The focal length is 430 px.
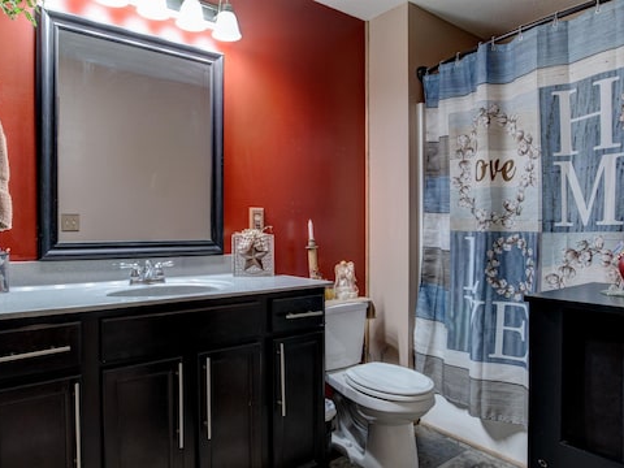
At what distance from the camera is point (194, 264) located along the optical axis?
6.69 ft

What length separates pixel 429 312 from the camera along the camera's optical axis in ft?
8.17

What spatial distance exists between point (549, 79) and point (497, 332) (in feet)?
3.89

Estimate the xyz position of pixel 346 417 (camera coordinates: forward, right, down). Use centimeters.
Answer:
(226, 17, 95)

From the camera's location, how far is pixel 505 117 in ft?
7.29

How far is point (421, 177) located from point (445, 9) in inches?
39.0

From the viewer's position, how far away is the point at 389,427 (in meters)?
1.99

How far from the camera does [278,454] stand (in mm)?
1748

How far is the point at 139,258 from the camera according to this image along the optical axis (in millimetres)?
1865

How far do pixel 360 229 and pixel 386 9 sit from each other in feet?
4.27

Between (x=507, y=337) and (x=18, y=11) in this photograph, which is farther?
(x=507, y=337)

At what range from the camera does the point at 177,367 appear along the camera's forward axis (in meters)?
1.46

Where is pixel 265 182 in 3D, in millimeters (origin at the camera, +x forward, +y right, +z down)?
(2315, -250, -275)

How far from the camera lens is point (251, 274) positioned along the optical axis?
2.12 metres

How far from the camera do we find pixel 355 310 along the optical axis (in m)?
2.30

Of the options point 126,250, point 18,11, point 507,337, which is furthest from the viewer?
point 507,337

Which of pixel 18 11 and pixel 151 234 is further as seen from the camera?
pixel 151 234

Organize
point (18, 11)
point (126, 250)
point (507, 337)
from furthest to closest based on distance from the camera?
1. point (507, 337)
2. point (126, 250)
3. point (18, 11)

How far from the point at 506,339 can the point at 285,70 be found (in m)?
1.79

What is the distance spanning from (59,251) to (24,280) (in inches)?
6.4

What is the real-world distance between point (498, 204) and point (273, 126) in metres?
1.21

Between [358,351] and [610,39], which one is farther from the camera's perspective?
[358,351]

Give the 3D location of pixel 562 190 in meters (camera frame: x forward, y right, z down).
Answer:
(2.01, 1.08, -0.19)
